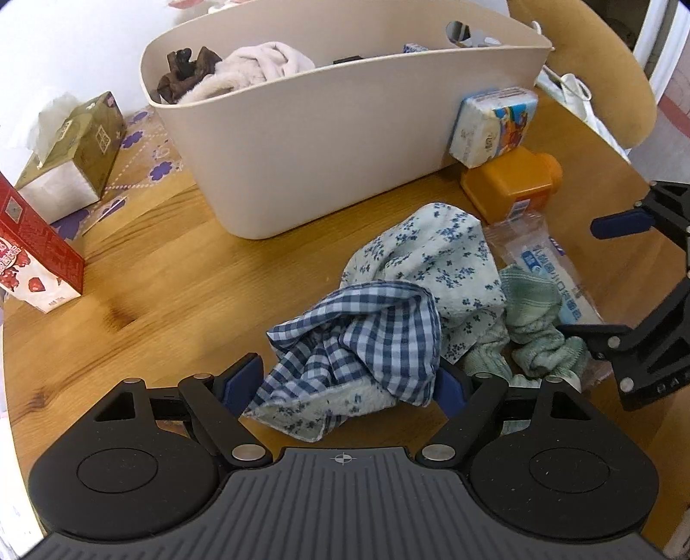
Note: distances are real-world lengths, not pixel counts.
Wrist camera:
1. What distance separates the spot at (449, 173) from the spot at (361, 174)? Roughly is fine.
10 cm
2. Tell me which of the spot at (242, 170) and the spot at (147, 340) is more distant from the lens.
the spot at (147, 340)
3. Can you tell if the spot at (449, 173) is closer to the camera than the spot at (361, 174)?
no
4. Tell me the distance between the camera and the spot at (182, 262). Roughly is fine.
21 cm
5. Camera distance of the spot at (315, 172)? Roughly is fine.
17 cm
